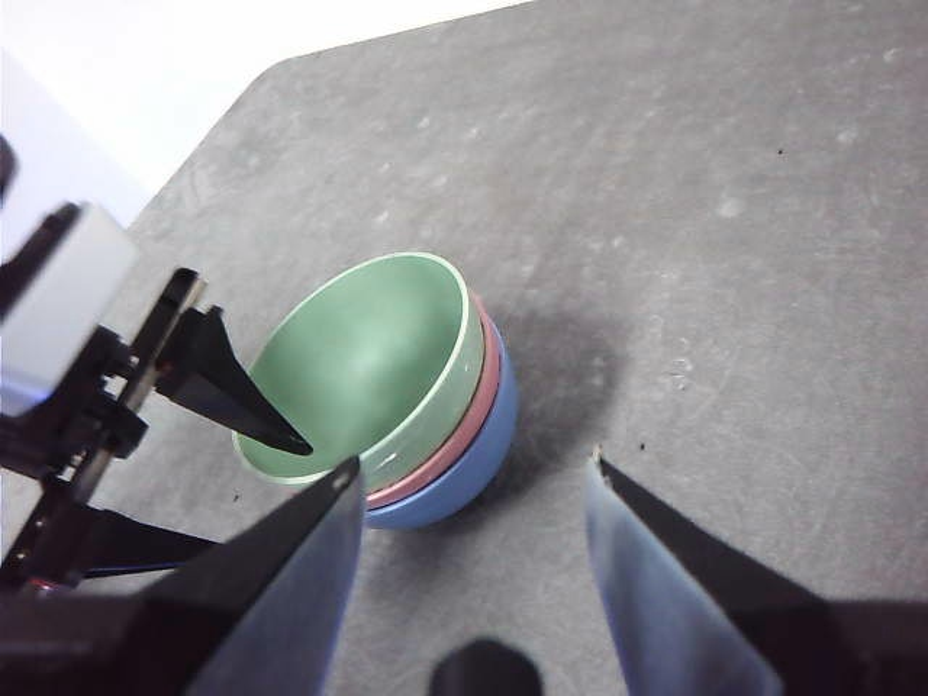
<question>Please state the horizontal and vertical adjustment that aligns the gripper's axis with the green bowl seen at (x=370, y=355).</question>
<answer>Left: 66 mm; down: 84 mm.</answer>
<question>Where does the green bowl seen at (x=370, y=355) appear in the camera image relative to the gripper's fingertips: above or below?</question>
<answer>Above.</answer>
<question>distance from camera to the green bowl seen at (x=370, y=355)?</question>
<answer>~417 mm.</answer>
